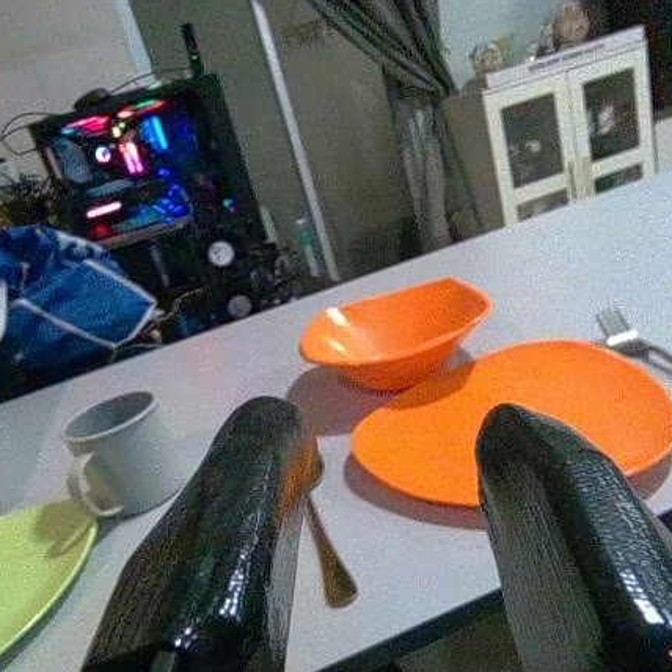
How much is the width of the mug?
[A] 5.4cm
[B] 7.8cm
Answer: B
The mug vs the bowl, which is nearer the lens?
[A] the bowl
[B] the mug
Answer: B
